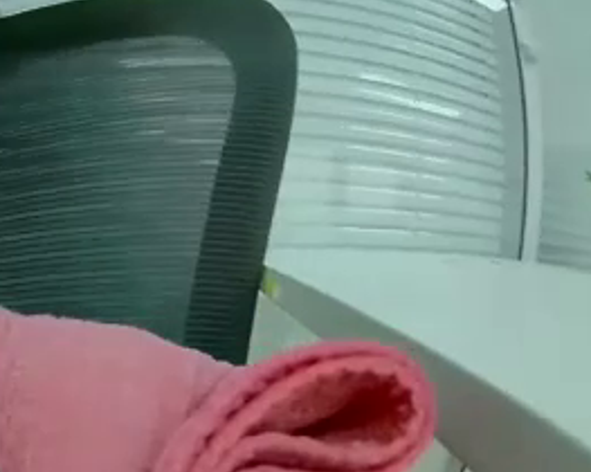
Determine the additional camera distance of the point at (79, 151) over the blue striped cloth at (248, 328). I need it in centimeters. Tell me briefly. I don't see a blue striped cloth.
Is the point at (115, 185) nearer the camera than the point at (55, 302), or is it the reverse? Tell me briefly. The point at (55, 302), I think.
